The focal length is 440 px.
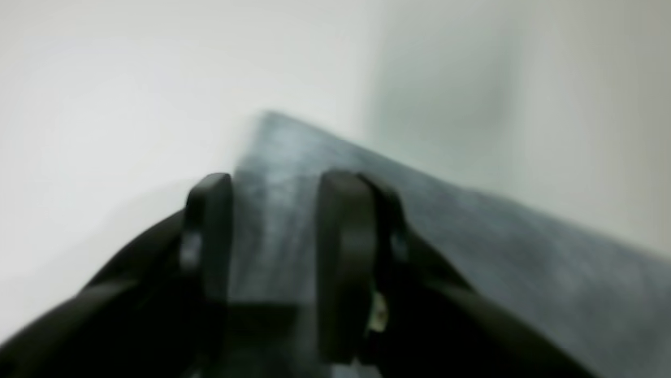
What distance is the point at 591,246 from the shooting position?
0.16 m

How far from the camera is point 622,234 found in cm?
16.3

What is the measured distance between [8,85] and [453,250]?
13.6 centimetres

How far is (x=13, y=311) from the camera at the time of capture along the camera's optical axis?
104 mm

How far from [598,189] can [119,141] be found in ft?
0.51

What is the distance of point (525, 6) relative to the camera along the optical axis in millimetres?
163

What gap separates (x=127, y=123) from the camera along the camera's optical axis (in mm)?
119

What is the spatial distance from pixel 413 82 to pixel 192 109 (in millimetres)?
70

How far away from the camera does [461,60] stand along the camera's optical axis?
0.15 metres

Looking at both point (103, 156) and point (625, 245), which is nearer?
point (103, 156)

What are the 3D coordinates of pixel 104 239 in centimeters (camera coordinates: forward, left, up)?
(11.3, 6.3, -1.4)

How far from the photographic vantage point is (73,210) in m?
0.11

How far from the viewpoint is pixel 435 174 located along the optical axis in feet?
0.47

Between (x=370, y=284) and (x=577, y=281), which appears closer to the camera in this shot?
(x=370, y=284)

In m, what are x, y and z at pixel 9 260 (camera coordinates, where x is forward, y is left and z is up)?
(0.106, 0.085, -0.018)

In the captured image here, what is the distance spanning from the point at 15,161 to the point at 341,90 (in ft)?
0.31

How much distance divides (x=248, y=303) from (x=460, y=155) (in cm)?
8.2

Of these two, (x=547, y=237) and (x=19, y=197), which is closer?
(x=19, y=197)

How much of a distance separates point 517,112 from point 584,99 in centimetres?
2.8

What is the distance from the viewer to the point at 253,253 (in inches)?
4.92

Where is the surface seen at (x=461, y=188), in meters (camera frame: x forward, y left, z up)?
(0.147, -0.040, 0.000)
